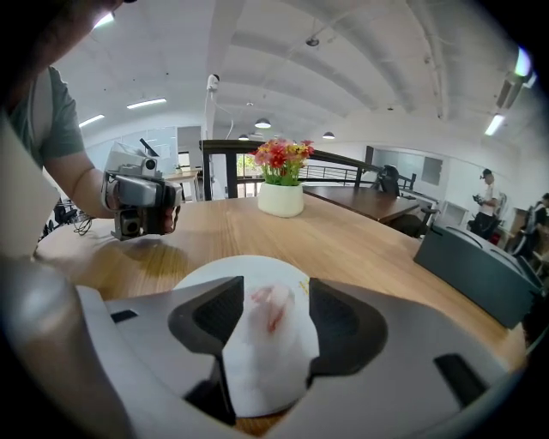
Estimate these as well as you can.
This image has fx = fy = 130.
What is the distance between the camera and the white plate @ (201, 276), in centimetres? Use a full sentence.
The white plate @ (201, 276) lies at roughly 12.8 centimetres from the camera.
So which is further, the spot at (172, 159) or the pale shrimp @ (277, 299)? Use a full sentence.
Given the spot at (172, 159) and the pale shrimp @ (277, 299), the farther one from the lens is the spot at (172, 159).
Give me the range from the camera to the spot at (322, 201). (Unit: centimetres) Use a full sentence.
Measured from the camera, the spot at (322, 201) is 47.6 centimetres away.
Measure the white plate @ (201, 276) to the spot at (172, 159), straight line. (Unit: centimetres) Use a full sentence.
The Euclidean distance from the white plate @ (201, 276) to the spot at (172, 159) measures 561.5 centimetres.
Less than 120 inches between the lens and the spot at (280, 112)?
No.
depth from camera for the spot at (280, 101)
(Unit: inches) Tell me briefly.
The spot at (280, 101) sits 162.6 inches from the camera.
